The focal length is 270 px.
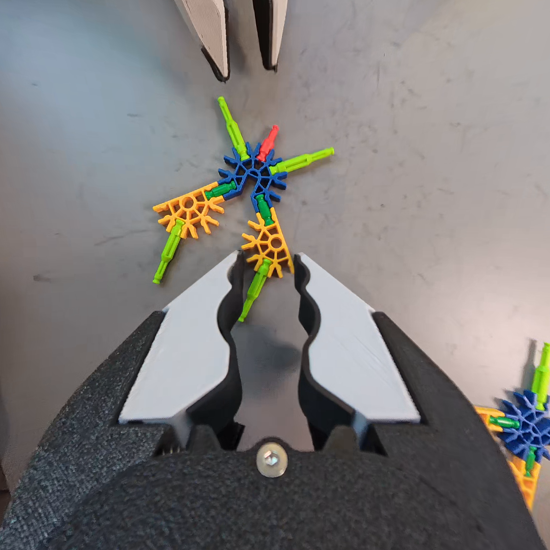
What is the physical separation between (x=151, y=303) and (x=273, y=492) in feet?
0.421

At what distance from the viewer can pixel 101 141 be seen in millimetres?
155

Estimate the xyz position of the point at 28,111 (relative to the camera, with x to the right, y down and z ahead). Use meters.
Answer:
(-0.137, -0.090, 0.154)

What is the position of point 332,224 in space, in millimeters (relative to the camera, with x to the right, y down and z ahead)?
(33, -29, 158)

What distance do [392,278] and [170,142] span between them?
0.147 metres

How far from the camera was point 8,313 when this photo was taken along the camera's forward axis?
14.9cm

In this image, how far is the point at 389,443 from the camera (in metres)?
0.057

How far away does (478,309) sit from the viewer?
158 mm

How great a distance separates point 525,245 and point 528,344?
0.057m

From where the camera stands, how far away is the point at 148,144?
0.510 feet

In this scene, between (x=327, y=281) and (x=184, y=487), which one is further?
(x=327, y=281)

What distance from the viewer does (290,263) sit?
0.154m

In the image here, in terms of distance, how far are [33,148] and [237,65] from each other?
12.3cm

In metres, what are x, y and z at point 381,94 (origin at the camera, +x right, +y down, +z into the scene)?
(0.061, -0.102, 0.161)

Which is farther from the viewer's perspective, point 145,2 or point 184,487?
point 145,2

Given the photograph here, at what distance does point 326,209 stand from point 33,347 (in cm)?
18.1

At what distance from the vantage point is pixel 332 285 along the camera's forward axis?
0.109m

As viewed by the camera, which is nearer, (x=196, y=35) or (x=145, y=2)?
(x=196, y=35)

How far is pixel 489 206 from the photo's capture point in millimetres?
161

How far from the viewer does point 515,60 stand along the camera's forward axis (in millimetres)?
164

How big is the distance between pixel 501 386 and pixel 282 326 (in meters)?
0.131

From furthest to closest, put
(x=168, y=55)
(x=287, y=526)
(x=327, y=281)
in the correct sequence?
(x=168, y=55) → (x=327, y=281) → (x=287, y=526)

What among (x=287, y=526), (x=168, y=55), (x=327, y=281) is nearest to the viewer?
(x=287, y=526)
